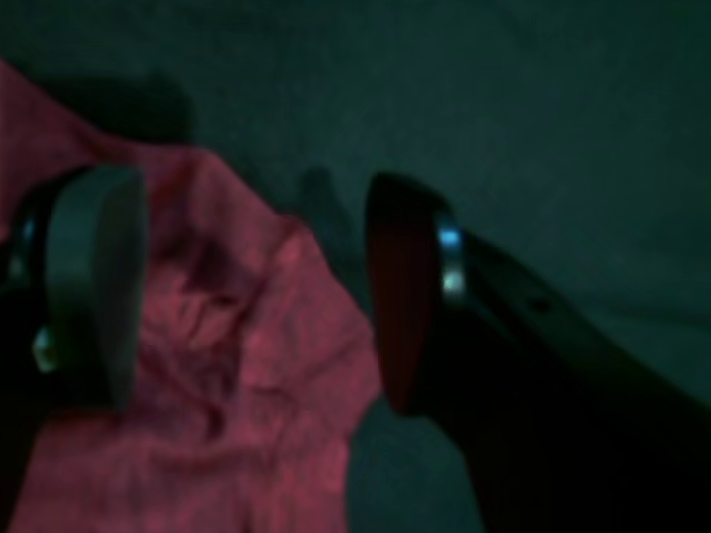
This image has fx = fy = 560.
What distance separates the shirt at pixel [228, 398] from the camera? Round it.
It's 0.15 meters away.

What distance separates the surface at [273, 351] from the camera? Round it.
It's 0.15 meters away.

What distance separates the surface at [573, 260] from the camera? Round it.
It's 0.19 meters away.

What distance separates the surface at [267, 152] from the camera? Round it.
It's 0.14 meters away.

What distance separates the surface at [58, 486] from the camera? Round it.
It's 0.14 meters away.

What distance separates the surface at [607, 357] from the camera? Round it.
It's 0.07 meters away.

